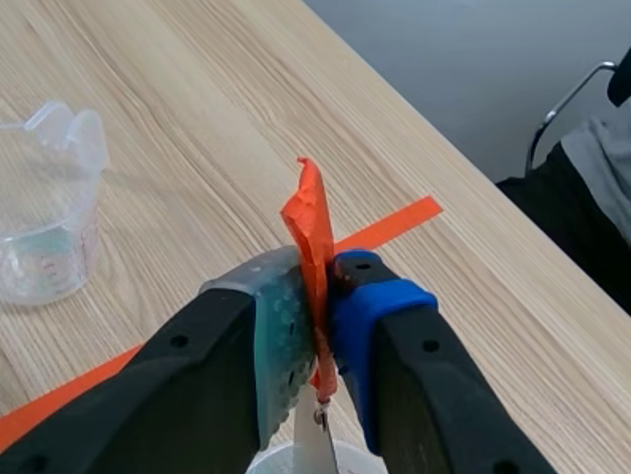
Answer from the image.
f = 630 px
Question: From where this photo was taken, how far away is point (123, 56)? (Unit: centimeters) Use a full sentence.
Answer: The z-distance from the camera to point (123, 56) is 58.1cm.

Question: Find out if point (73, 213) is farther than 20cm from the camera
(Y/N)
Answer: Y

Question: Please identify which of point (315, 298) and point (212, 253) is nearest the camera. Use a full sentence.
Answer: Between point (315, 298) and point (212, 253), the one more in the foreground is point (315, 298).

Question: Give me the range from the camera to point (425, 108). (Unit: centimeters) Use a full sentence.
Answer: Seen from the camera, point (425, 108) lies at a depth of 107.2cm.

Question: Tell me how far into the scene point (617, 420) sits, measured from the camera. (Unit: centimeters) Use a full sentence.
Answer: From the lens, point (617, 420) is about 42.5cm away.

